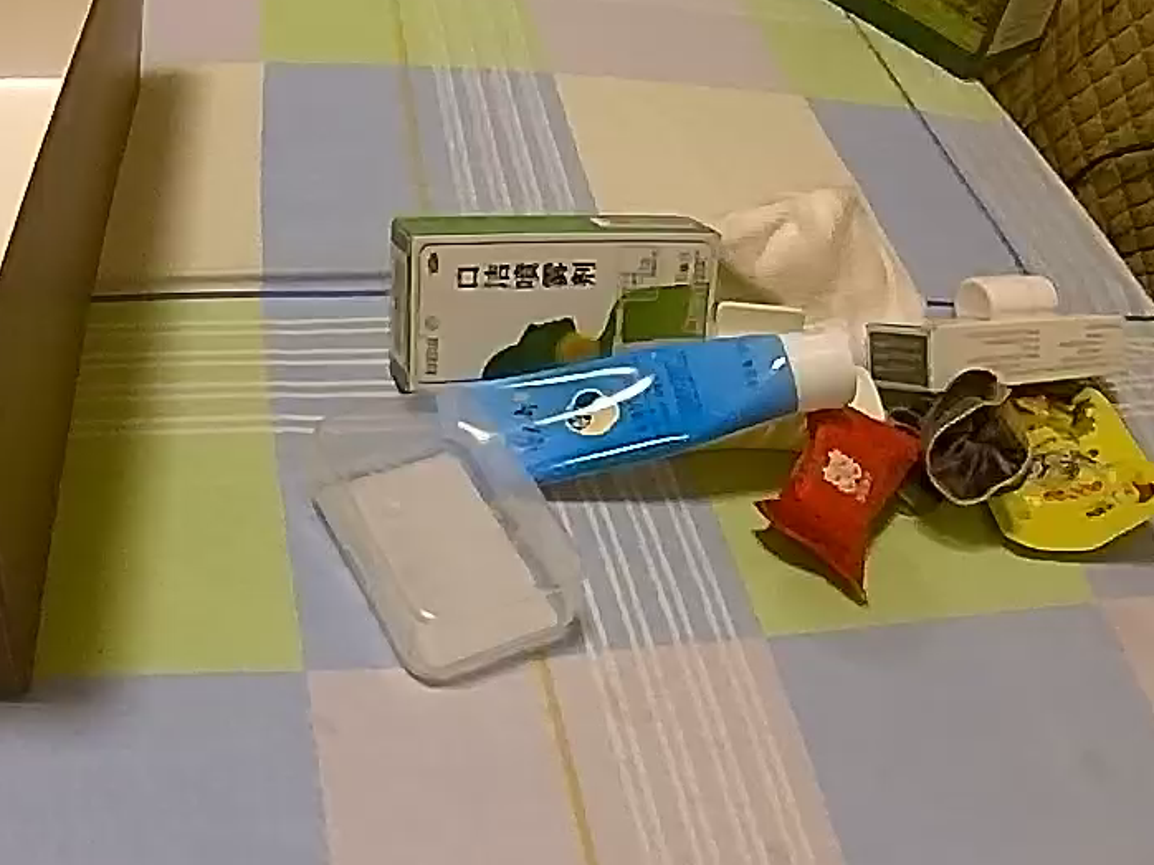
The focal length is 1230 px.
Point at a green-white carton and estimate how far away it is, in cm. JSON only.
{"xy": [546, 293], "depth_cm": 41.0}
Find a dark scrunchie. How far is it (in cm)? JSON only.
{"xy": [976, 442], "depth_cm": 40.9}
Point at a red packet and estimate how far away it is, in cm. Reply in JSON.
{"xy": [837, 500], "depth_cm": 39.8}
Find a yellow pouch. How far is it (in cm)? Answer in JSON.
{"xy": [1075, 482], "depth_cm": 43.7}
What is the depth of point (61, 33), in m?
0.479
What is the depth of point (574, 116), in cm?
55.9
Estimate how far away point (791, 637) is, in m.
0.386
